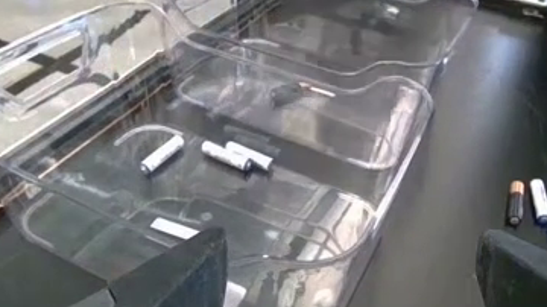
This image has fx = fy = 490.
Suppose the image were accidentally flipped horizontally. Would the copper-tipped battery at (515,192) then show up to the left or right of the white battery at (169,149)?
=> Left.
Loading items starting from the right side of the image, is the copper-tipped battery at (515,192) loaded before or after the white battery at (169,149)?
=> Before.
